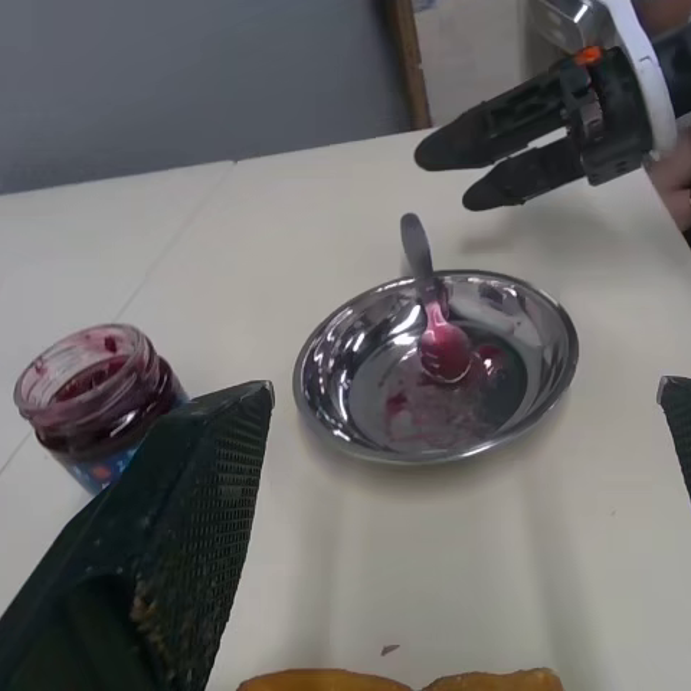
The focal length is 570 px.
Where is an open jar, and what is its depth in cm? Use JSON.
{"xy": [91, 396], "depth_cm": 21.3}
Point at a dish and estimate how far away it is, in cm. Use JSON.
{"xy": [539, 362], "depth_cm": 28.3}
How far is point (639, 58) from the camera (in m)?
0.252
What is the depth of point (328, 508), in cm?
25.1
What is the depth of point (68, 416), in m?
0.213
